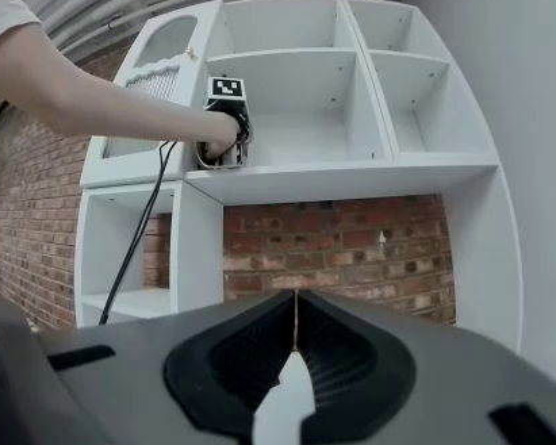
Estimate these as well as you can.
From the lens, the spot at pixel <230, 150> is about 35.8 cm away.
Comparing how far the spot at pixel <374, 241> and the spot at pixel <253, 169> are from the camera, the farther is the spot at pixel <374, 241>.
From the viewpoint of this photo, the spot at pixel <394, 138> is 33.6 cm away.
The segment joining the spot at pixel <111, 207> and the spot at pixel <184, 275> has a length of 30.8 cm.
